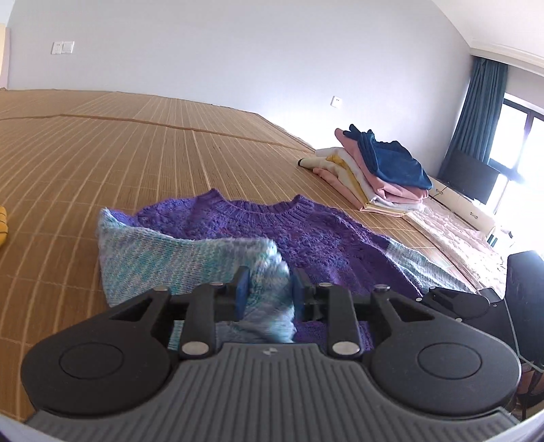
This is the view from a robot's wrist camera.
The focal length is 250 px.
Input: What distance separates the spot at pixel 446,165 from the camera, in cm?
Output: Roughly 261.8 centimetres from the viewpoint.
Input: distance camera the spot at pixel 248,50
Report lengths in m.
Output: Roughly 1.449 metres from the viewpoint.
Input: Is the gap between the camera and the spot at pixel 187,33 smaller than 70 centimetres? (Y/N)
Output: N.
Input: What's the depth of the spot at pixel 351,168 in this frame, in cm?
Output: The depth is 55.6 centimetres.
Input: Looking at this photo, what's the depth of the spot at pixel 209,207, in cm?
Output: Depth: 32.3 centimetres.
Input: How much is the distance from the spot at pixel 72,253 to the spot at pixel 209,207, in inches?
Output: The distance is about 7.1 inches.
